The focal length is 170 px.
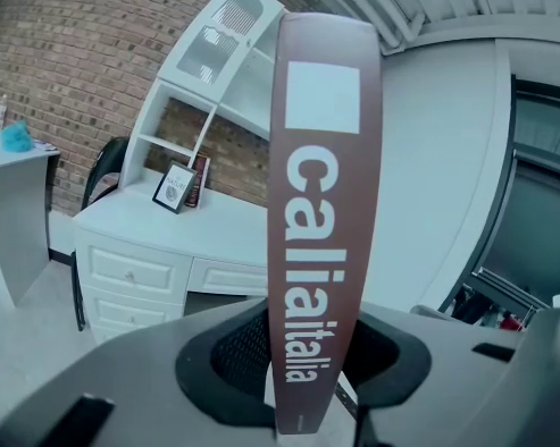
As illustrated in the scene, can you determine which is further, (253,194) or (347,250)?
(253,194)

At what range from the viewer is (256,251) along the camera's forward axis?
28.86 inches

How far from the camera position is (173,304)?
22.72 inches

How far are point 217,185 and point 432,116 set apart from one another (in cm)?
149.8

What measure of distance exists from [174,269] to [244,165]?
0.816m

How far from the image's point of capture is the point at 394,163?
94.0 centimetres

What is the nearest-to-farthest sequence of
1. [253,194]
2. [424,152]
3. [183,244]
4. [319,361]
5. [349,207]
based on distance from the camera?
[349,207] → [319,361] → [183,244] → [424,152] → [253,194]

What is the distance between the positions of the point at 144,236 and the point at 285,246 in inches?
23.51

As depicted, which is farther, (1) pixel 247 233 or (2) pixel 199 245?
(1) pixel 247 233

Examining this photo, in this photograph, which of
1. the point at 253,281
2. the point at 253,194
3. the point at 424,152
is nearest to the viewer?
the point at 253,281

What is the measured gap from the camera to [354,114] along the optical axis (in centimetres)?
5.0

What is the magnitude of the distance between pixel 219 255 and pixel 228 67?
2.629 ft

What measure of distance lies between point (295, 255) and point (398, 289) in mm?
1016

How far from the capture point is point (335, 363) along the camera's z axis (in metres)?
0.083

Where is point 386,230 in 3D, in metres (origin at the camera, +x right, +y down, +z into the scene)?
(0.638, 0.052, 0.917)

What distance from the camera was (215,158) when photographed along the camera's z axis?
1033 mm

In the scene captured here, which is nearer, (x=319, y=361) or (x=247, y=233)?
(x=319, y=361)

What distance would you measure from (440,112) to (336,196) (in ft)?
4.421

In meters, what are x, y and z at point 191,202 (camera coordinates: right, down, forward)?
(-0.460, -0.104, 0.848)

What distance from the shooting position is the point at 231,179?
1129mm

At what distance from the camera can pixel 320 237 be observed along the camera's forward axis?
63 mm

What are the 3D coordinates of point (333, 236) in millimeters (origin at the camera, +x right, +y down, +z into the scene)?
(20, 5, 63)

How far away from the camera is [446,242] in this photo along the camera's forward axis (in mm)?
617
